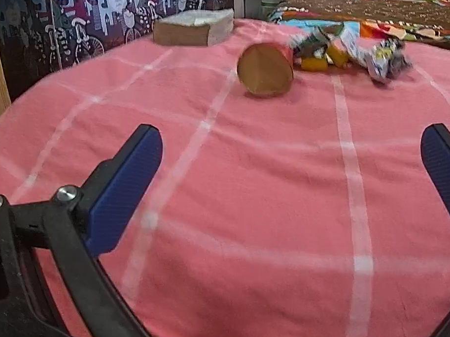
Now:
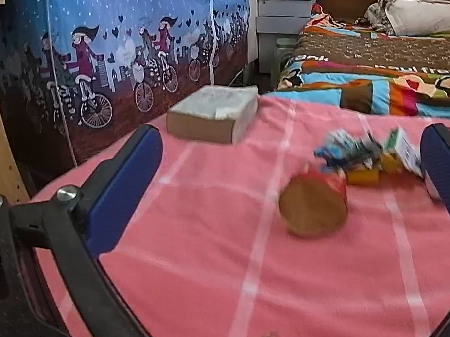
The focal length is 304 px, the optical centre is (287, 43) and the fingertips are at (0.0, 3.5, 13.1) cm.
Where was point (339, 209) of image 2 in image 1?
[286, 73]
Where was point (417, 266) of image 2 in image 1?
[352, 122]
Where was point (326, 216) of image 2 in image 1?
[274, 79]
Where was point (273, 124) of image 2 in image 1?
[245, 36]
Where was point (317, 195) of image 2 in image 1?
[268, 60]
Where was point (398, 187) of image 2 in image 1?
[344, 73]
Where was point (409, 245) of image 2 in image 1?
[347, 106]
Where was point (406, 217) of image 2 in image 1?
[347, 89]
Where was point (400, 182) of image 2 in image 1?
[346, 71]
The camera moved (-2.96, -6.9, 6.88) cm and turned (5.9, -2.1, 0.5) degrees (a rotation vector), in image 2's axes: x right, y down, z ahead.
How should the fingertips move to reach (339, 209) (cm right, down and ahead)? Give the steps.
Match in image 1: (286, 73)
Lens distortion: too large to triangulate
Estimated depth ~ 19.6 cm
Right of the camera ~ 3.8 cm
Down from the camera ~ 12.2 cm
From the fingertips = (right, down, depth) - fingertips = (3.8, 12.2, 19.6) - (0.0, 3.5, 13.1) = (3.8, 8.7, 6.5) cm
Between the fingers? no
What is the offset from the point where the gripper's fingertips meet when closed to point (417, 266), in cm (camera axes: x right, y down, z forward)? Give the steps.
Match in image 1: (352, 122)
Lens distortion: too large to triangulate
Estimated depth ~ 15.3 cm
Right of the camera ~ 9.0 cm
Down from the camera ~ 15.5 cm
From the fingertips = (right, down, depth) - fingertips = (9.0, 15.5, 15.3) - (0.0, 3.5, 13.1) = (9.0, 12.0, 2.2) cm
Between the fingers? no
